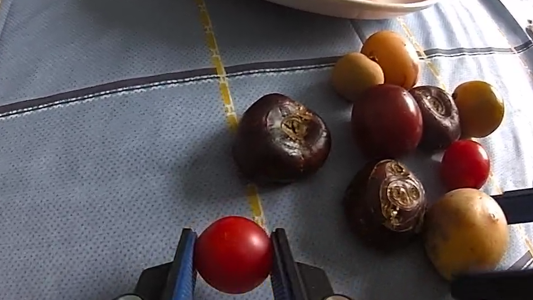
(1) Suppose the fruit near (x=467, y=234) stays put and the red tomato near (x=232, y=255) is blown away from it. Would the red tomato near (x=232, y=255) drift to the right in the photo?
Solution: No
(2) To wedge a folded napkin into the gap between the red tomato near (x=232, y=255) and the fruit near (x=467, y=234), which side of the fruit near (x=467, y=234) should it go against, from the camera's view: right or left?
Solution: Left
